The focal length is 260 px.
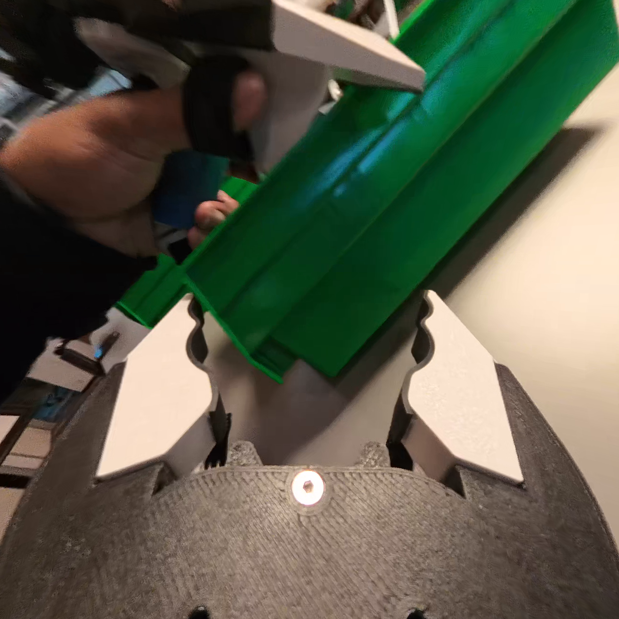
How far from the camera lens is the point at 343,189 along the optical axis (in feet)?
0.416

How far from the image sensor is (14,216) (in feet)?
0.403

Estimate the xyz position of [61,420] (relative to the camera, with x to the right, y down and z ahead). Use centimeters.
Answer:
(-309.9, 139.1, 324.4)

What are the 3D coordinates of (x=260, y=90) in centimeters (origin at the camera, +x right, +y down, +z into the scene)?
(-2.1, -9.4, 11.1)

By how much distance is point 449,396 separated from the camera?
0.074 m

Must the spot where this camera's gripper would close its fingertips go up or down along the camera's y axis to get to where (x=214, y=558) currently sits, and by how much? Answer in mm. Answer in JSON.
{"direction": "down", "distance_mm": 55}

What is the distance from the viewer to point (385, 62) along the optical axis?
10.4 cm

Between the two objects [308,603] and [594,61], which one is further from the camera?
[594,61]

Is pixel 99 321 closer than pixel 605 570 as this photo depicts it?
No

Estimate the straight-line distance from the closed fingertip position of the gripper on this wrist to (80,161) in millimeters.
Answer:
121

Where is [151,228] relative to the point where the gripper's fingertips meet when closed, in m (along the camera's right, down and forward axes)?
(-0.098, -0.036, 0.010)

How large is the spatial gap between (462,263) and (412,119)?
0.097m

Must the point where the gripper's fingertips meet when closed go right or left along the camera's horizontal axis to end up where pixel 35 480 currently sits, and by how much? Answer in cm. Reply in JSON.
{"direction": "left", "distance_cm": 5.6}

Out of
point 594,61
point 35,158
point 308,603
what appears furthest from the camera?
point 594,61

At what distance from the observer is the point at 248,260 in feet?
0.401

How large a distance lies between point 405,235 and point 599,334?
98mm

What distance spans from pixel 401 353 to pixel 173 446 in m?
0.142

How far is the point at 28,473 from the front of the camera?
7.454 feet

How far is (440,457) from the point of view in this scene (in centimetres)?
6.2

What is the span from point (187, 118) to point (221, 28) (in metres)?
0.034

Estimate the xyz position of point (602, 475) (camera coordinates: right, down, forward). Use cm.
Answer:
(10.8, 6.1, 9.6)

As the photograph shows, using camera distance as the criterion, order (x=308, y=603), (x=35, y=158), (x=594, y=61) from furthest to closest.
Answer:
(x=594, y=61) > (x=35, y=158) > (x=308, y=603)

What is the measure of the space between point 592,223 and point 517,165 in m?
0.052

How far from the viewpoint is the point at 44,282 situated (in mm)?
144

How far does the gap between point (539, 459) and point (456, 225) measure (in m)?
0.134

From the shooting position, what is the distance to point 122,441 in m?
0.061

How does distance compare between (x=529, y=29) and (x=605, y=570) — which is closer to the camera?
(x=605, y=570)
